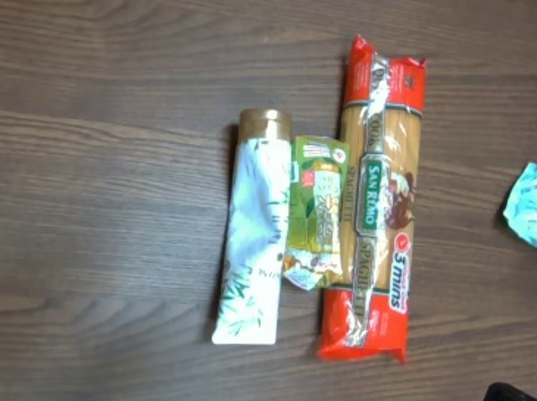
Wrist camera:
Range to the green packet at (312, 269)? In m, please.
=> 0.428
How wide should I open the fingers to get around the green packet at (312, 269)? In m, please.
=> 0.043
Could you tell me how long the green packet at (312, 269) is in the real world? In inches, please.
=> 5.5
